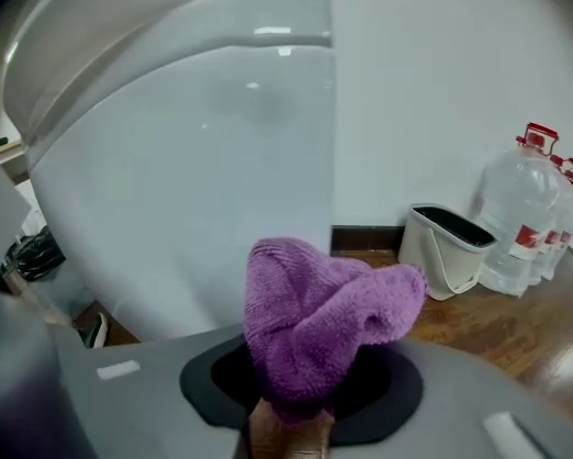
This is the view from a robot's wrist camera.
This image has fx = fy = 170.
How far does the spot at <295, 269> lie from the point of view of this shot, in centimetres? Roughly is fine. Roughly 8 cm.
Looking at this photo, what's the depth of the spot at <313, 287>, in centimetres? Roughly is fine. Roughly 7 cm.
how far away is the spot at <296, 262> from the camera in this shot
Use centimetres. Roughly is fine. Roughly 8 cm.
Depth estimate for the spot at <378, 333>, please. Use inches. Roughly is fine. Roughly 2 in.
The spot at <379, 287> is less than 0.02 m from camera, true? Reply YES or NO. NO.
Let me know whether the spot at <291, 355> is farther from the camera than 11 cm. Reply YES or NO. NO.
